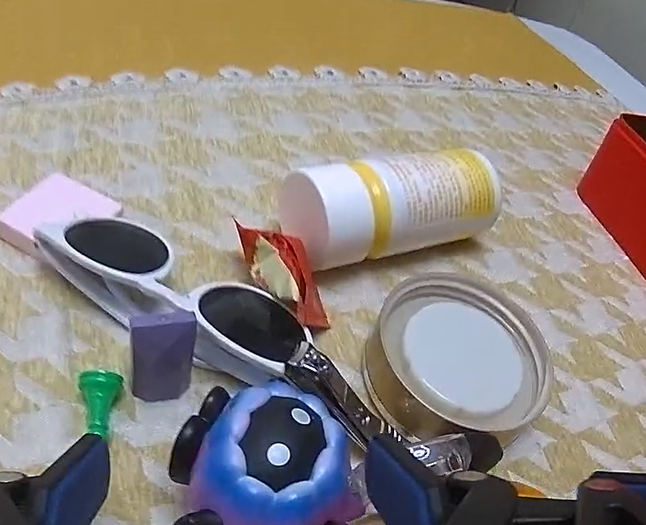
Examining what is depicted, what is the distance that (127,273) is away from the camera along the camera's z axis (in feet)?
0.700

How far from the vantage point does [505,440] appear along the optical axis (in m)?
0.217

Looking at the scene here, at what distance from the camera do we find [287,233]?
0.886ft

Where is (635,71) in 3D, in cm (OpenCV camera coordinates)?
(125.3, -75.7, 208.0)

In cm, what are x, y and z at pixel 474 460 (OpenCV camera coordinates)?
(5.1, 6.3, 18.6)

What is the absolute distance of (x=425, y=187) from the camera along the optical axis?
268mm

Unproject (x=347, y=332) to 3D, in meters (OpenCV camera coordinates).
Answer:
(0.010, 0.029, 0.253)

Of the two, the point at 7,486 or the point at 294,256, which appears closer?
the point at 7,486

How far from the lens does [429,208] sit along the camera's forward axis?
0.269 meters

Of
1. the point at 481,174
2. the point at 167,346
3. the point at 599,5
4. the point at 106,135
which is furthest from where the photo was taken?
the point at 599,5

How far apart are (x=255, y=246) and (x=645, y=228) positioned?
24.9 cm

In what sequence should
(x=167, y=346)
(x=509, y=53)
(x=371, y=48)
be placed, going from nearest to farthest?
(x=167, y=346)
(x=371, y=48)
(x=509, y=53)

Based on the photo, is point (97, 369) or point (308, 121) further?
point (308, 121)

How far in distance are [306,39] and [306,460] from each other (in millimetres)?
369

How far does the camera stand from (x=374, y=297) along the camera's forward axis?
0.889 ft

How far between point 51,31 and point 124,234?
0.790ft

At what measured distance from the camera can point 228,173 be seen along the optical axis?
30.8 cm

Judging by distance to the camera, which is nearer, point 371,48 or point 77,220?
point 77,220

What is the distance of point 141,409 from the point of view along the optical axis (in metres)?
0.203

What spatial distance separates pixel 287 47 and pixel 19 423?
0.337m

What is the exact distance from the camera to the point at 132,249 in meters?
0.228

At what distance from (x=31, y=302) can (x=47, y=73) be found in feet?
0.623

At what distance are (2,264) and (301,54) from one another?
0.277 meters
